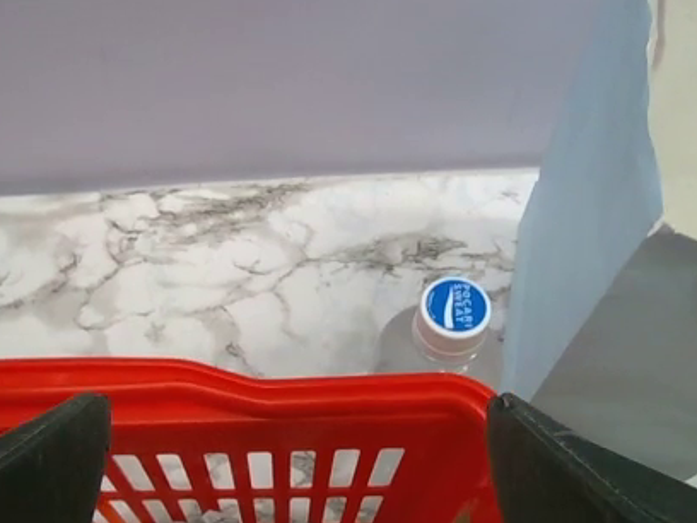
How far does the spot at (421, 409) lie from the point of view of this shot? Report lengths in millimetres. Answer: About 217 mm.
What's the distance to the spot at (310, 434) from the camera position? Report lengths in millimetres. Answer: About 225 mm.
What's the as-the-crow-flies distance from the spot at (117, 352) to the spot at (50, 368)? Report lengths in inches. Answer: About 11.0 in.
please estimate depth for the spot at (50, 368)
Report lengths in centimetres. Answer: About 21.5 cm.
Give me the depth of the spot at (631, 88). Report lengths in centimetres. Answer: About 28.4 cm.
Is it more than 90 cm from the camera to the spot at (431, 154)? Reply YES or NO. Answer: NO.
